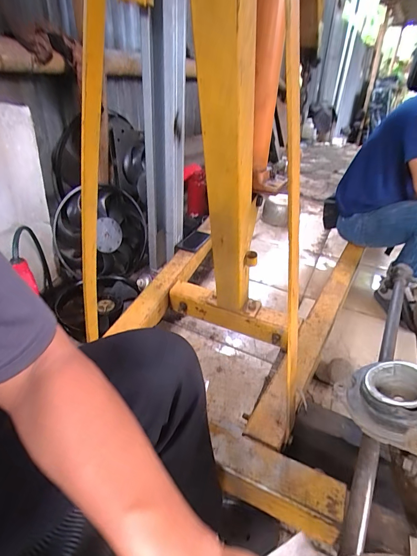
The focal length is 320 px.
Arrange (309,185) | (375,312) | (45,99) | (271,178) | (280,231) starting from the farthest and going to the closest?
(309,185)
(280,231)
(375,312)
(45,99)
(271,178)

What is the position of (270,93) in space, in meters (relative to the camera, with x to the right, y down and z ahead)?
(0.131, -0.391, 0.685)

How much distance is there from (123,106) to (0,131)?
500 mm

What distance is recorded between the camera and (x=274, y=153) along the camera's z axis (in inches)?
92.04

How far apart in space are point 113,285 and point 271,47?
83.6 cm

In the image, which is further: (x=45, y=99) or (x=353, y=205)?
(x=353, y=205)

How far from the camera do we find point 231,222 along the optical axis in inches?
25.05

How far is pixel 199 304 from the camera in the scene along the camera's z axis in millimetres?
928

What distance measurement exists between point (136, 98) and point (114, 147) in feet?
0.633

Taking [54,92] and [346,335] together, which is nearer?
[54,92]

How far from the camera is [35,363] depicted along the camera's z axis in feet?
0.881

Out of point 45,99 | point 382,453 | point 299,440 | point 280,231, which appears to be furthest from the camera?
point 280,231

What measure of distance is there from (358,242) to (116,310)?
2.920 feet

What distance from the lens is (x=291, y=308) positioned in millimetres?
489

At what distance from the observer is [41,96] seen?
912mm

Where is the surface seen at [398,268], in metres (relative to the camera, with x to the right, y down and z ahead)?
(0.433, -0.021, 0.736)

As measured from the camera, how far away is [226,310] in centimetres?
91.0

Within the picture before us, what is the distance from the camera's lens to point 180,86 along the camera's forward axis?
852mm

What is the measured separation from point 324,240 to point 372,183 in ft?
1.860

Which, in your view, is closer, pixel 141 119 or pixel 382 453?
pixel 382 453

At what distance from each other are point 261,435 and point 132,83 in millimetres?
1139

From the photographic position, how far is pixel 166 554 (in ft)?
0.715

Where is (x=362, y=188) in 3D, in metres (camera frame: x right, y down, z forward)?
(0.515, -0.300, 1.082)
